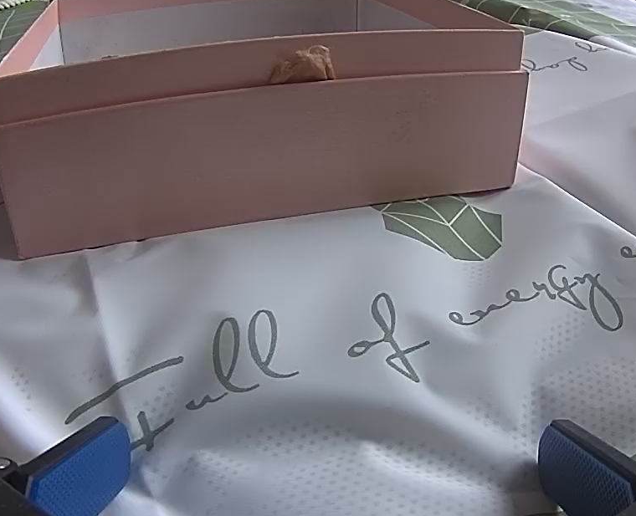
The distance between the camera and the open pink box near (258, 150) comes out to 0.211 m.
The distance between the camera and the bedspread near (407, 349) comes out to 0.164 m.
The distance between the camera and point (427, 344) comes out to 0.166 m.
